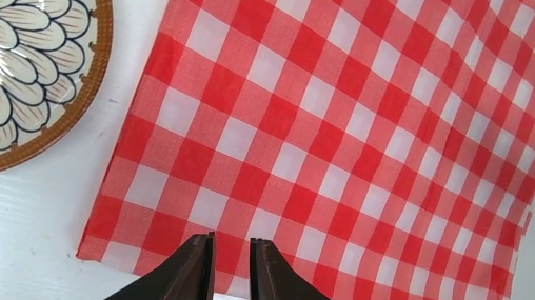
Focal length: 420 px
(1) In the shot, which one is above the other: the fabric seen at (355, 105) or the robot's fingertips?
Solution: the fabric seen at (355, 105)
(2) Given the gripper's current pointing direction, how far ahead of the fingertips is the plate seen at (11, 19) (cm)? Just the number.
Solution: 18.2
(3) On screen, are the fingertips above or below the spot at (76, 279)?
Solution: above
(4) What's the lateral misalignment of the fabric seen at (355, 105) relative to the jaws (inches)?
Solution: 4.3 to the right
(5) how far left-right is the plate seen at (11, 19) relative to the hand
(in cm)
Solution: 15.2 to the left
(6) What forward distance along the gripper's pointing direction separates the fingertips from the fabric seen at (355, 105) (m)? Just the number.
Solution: 0.240
